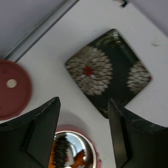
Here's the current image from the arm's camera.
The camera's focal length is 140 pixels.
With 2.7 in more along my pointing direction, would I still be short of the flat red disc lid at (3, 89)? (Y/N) Y.
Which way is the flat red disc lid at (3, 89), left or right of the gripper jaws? left
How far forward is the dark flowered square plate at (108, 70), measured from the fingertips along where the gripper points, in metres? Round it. 0.20
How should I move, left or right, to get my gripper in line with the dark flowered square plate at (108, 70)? right
